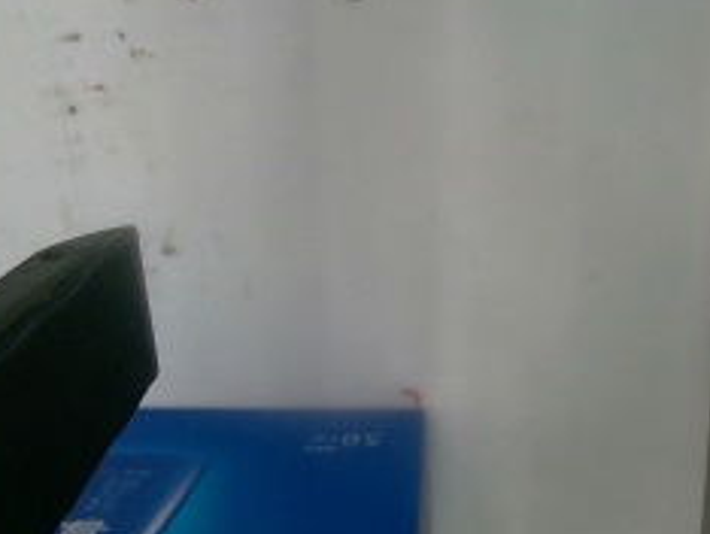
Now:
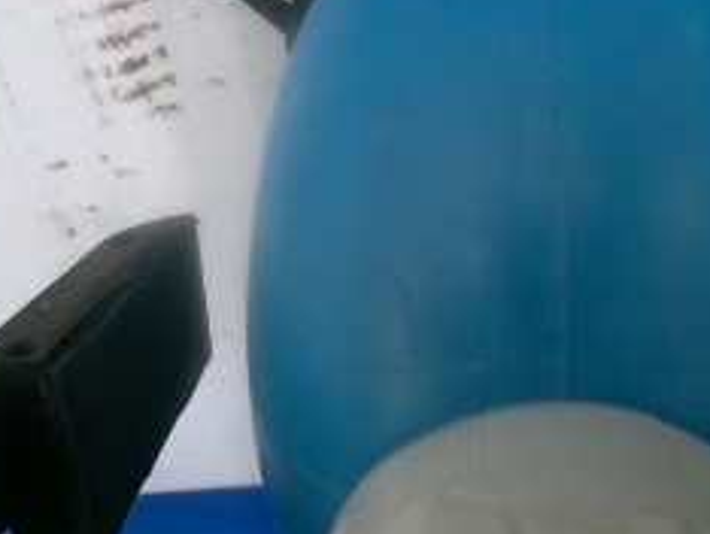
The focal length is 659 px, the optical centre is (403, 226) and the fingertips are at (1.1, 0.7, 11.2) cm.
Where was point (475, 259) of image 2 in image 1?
out of view
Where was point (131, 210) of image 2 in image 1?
[140, 95]
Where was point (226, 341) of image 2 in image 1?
[219, 244]
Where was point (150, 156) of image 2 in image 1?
[170, 39]
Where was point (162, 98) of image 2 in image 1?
out of view
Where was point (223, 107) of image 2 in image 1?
out of view
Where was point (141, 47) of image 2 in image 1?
out of view
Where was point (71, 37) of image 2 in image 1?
out of view
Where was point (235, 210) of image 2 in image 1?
[255, 103]
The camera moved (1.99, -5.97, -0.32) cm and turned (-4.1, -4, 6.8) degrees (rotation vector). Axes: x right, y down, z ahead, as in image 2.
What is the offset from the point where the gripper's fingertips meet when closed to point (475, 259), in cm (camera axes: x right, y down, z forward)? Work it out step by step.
Same point in image 1: out of view, so can't triangulate
Depth ≈ 6.2 cm
Right of the camera = (x - centre x) * depth / focal length = (475 - 403) * 6.2 / 659 = 0.7 cm
Down from the camera = (y - centre y) * depth / focal length = (259 - 226) * 6.2 / 659 = 0.3 cm
From the fingertips = (right, down, depth) - fingertips = (0.7, 0.3, 6.2) - (1.1, 0.7, 11.2) = (-0.4, -0.4, -5.0) cm
Between the fingers? no
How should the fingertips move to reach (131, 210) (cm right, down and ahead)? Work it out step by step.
Same point in image 1: (140, 95)
Lens distortion: small
Corrected for the turn = (140, 95) rotated by (4.1, 4, -6.8) degrees = (172, 79)
Shift in y = 79 - 210 = -131 px
Pixels from centre = 79 - 226 = -147 px
Depth = (focal length * move down - pixels from centre * move ahead) / shift = (659 * (-5.97) - (-147) * (-0.32)) / (-131) = (-3934.23 - 47.04) / (-131) = -3981.27 / (-131) = 30.4 cm
Right of the camera = (x - centre x) * depth / focal length = (131 - 403) * 30.4 / 659 = -12.5 cm
Down from the camera = (y - centre y) * depth / focal length = (210 - 226) * 30.4 / 659 = -0.7 cm
From the fingertips = (right, down, depth) - fingertips = (-12.5, -0.7, 30.4) - (1.1, 0.7, 11.2) = (-13.6, -1.4, 19.2) cm
Between the fingers? no
